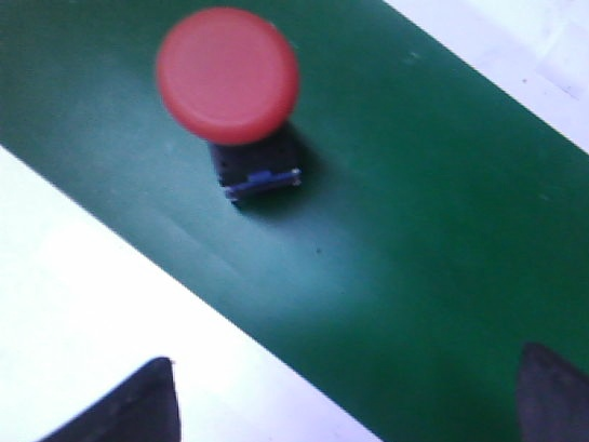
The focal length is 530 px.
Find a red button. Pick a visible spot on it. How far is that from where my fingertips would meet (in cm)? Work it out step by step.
Where the fingertips would meet: at (352, 391), depth ≈ 11.7 cm
Red button: at (227, 67), depth ≈ 13.8 cm
Forward = object depth − fingertip depth = 13.8 − 11.7 = 2.1 cm
Right of the fingertips ≈ -3.2 cm
Down from the fingertips ≈ -7.9 cm
Distance = √(forward² + right² + down²) = √(2.1² + (-3.2)² + (-7.9)²) = 8.8 cm
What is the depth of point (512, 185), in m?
0.224
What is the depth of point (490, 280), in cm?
21.9
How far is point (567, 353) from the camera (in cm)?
21.7
